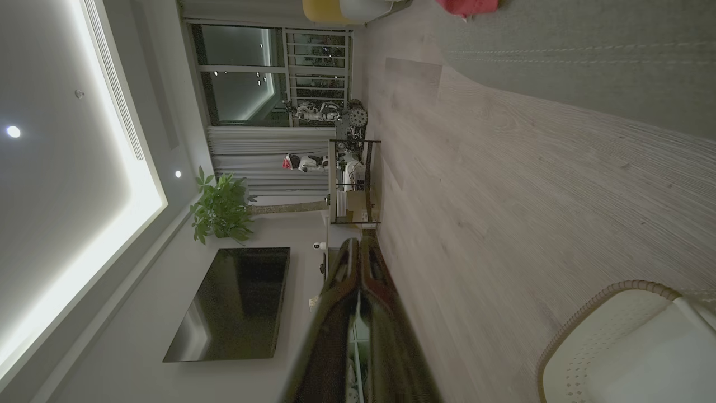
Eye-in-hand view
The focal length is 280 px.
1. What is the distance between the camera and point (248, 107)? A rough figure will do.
3.86 metres
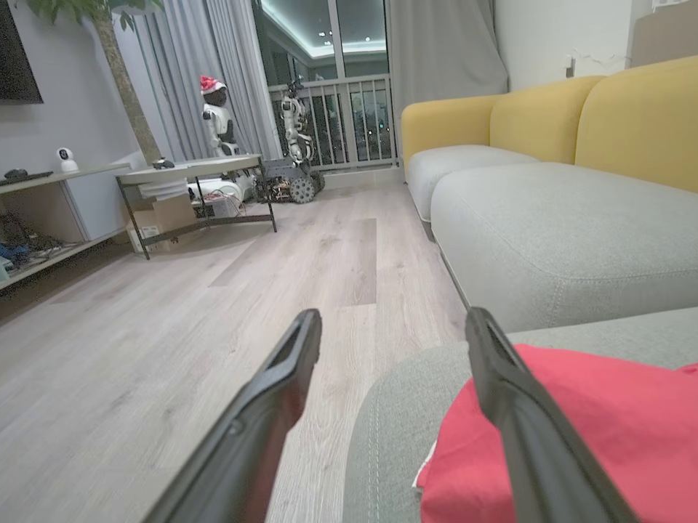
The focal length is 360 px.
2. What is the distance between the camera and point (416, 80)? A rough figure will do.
3.18 metres
